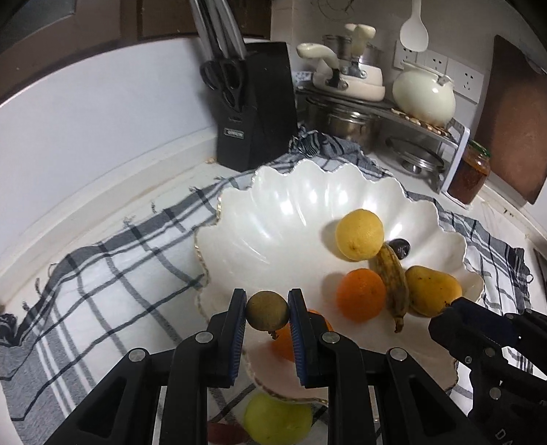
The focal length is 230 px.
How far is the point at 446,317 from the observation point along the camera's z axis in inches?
3.66

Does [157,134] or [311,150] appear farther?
[311,150]

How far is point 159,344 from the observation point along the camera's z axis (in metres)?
0.16

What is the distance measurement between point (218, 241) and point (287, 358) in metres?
0.11

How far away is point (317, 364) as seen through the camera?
66 millimetres

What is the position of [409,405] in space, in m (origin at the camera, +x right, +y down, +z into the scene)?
(0.040, 0.051, 0.039)

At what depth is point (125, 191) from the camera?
301 mm

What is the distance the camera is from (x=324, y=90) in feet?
1.42

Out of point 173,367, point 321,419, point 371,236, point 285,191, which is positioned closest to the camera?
point 173,367

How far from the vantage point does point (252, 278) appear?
21.1 cm

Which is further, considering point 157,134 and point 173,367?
point 157,134

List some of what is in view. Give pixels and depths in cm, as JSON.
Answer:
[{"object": "knife block", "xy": [257, 107], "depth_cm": 31.4}, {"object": "scalloped bowl", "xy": [280, 224], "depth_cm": 26.3}, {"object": "white tabletop", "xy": [123, 213], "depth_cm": 29.7}, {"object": "green fruit", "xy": [277, 421], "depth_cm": 9.8}, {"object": "checked cloth", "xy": [98, 282], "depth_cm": 19.8}, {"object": "lemon", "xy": [359, 234], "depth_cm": 21.4}]

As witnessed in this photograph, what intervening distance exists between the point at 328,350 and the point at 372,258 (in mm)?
191

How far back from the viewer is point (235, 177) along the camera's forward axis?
339 mm

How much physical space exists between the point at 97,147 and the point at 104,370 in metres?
0.29

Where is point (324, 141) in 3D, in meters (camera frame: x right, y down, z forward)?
(0.104, -0.166, 0.431)

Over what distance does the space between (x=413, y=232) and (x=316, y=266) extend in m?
0.14

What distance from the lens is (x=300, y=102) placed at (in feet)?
1.57
